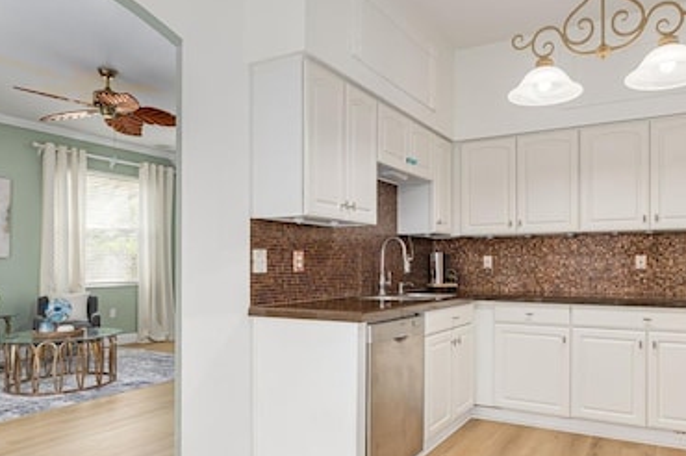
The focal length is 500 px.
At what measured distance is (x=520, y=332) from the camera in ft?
11.4

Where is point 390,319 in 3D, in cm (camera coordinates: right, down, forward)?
(25, 47, 252)

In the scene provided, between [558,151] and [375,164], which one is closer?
[375,164]

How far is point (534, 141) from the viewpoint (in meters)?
3.87

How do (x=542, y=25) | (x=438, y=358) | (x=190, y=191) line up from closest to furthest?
(x=190, y=191) < (x=438, y=358) < (x=542, y=25)

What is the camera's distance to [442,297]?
136 inches

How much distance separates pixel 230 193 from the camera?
2.71 m

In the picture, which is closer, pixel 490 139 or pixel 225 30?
pixel 225 30

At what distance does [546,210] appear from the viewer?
3.77 m

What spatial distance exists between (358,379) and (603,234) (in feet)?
8.38

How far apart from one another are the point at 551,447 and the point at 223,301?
2.24 metres

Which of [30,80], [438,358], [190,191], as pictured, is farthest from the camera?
[30,80]

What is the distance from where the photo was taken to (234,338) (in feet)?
8.69

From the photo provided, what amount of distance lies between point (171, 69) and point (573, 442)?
470 centimetres

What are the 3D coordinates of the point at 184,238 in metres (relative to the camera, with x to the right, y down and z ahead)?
(-0.74, 0.06, 2.52)

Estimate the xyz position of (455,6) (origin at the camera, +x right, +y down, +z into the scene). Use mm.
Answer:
(806, -1533, 3541)

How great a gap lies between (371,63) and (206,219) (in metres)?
1.38

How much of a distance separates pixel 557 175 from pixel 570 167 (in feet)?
0.36

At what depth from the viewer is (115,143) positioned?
25.4 feet

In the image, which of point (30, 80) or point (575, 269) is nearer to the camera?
point (575, 269)

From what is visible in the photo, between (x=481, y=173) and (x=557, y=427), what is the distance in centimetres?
207

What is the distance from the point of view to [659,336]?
117 inches

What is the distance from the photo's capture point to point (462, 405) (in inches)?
133
